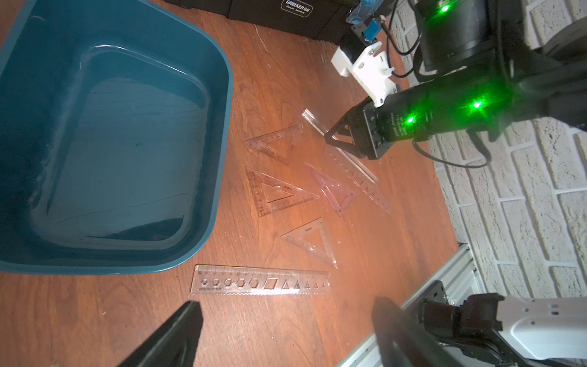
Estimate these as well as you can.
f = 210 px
How far do the fingertips need to slide left or right to match up with the shape-stencil ruler (inches)? Reply in plain English.
The side-to-side move that centers the gripper on the shape-stencil ruler is 1.6 inches left.
The teal storage box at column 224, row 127 - right of the hand or not?
nope
Robot, how far up or down in your own frame do you need to shift to line up with the teal storage box (inches)? Reply in plain English.
The gripper's vertical error to the teal storage box, expressed in its own frame, is 1.6 inches up.
